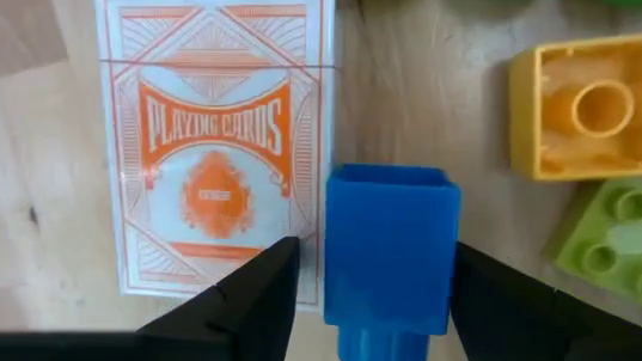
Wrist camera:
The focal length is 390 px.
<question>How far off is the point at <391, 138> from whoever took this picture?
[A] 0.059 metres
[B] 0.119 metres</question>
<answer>B</answer>
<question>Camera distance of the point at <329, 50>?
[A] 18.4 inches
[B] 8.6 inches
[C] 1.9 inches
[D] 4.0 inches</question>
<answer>D</answer>
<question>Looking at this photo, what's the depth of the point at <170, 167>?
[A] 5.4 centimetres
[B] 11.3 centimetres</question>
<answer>B</answer>
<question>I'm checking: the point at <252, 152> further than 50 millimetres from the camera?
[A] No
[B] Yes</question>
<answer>B</answer>
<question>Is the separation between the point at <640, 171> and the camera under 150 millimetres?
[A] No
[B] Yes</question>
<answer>B</answer>
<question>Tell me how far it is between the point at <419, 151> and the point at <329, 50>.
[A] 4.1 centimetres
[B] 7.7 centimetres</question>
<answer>A</answer>
